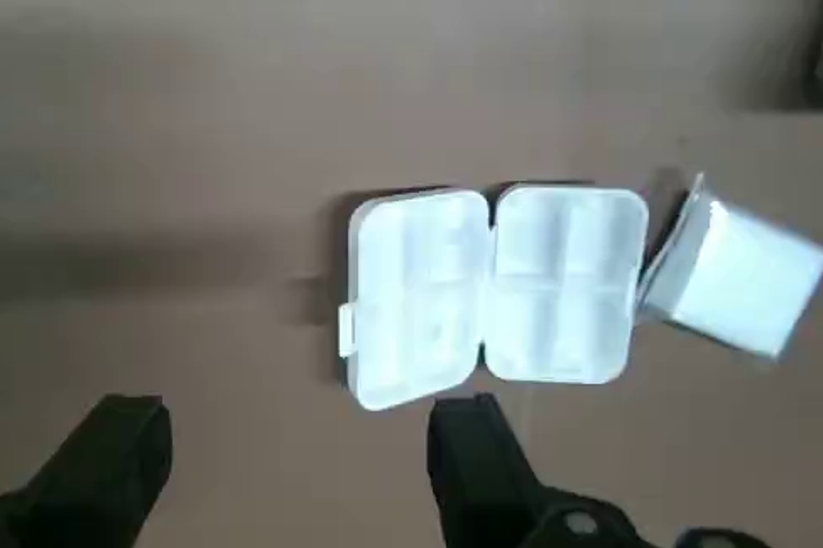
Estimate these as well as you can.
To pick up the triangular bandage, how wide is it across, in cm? 7.3
